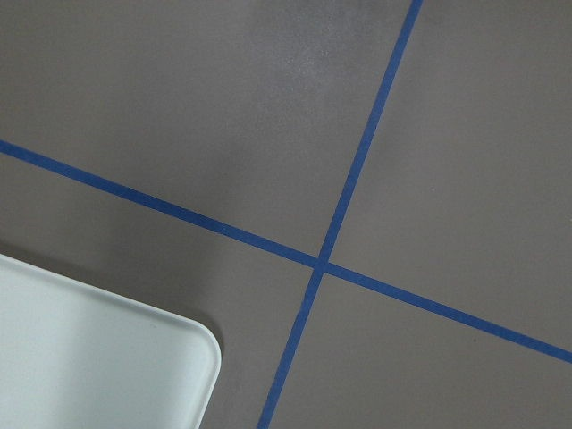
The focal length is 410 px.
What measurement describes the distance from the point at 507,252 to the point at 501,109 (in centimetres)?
14.1

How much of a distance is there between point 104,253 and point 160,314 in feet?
0.23

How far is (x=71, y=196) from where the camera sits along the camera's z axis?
1.151 feet

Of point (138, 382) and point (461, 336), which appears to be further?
point (461, 336)

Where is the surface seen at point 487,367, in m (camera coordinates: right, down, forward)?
(0.191, 0.147, 0.390)

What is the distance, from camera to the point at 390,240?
1.261 feet

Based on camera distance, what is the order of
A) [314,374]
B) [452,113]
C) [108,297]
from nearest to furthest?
[108,297], [314,374], [452,113]

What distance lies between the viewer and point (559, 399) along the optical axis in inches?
15.63

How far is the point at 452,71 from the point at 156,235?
1.049ft

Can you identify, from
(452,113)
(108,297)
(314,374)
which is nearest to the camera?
(108,297)

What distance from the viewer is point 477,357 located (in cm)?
38.9

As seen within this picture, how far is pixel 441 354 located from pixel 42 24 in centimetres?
46.4

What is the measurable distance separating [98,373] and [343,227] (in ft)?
0.80

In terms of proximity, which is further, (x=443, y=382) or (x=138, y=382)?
(x=443, y=382)

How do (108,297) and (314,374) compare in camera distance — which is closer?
(108,297)

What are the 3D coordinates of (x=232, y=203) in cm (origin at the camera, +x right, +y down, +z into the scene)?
(-4.8, -0.9, 36.8)

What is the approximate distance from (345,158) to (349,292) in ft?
0.41

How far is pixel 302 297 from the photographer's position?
37.1 cm

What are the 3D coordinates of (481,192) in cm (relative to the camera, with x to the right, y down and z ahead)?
(18.8, -2.0, 39.8)

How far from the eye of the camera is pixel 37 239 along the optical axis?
1.133ft

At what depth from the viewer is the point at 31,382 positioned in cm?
33.6

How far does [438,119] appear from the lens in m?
0.40

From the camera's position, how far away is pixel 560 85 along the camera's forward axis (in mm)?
416
